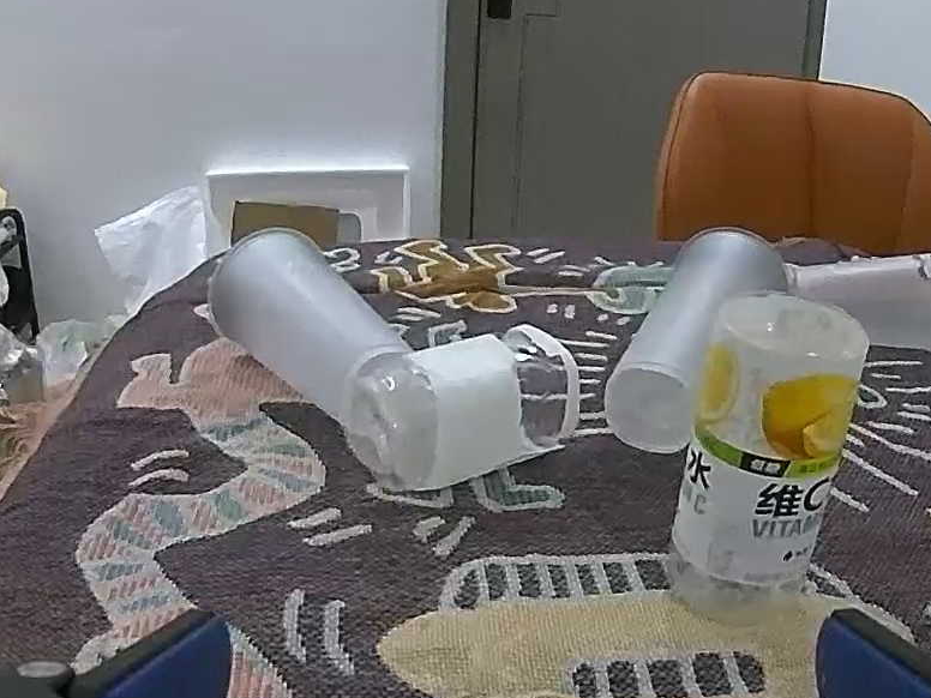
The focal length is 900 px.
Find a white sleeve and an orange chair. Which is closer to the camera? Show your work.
White sleeve: at (460, 410), depth ≈ 41.0 cm
Orange chair: at (821, 160), depth ≈ 106.5 cm
Depths: 41.0 < 106.5
Closer: white sleeve
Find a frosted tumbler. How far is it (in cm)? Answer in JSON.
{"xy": [298, 322], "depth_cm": 47.1}
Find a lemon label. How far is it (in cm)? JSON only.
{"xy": [758, 463], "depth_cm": 31.5}
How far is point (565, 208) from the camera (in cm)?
197.2
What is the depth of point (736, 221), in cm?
101.9
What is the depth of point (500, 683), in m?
0.317
